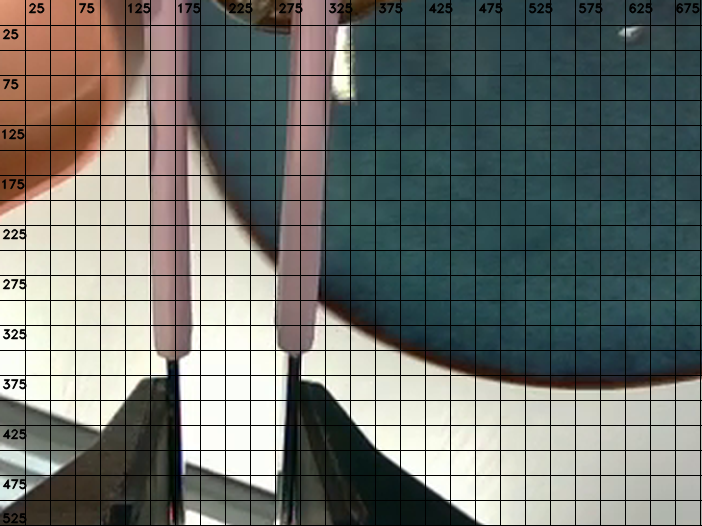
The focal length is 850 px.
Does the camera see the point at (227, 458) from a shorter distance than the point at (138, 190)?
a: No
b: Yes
a
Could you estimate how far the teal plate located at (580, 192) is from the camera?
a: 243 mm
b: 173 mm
a
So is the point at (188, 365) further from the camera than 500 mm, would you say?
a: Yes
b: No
b
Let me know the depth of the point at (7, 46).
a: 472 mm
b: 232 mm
b
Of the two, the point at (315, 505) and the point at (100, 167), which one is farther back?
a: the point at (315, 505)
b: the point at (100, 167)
b
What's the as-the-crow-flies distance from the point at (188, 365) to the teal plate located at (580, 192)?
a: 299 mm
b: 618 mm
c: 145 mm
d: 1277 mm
c
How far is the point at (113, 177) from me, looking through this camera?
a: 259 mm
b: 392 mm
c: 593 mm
a
